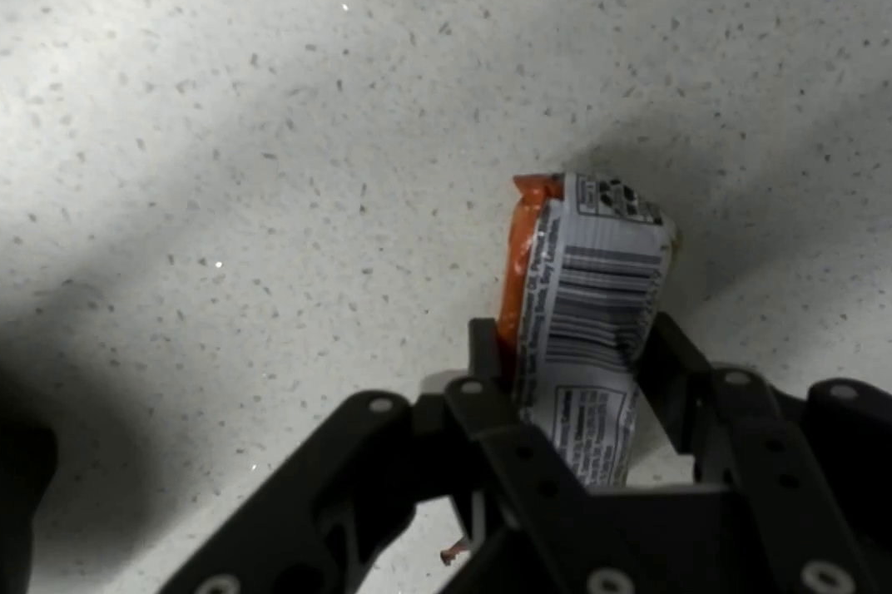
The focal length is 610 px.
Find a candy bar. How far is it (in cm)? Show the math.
Location: (591, 315)
Opposite edges: (497, 319), (648, 337)
Apparent size = sqrt((648 - 497)^2 + (337 - 319)^2) = 152 px
Real size ≈ 3.8 cm
Depth = focal length * real size / apparent size = 610 * 3.8 / 152 = 15.2 cm
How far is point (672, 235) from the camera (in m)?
0.144
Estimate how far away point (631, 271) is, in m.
0.145
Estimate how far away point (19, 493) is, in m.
0.163
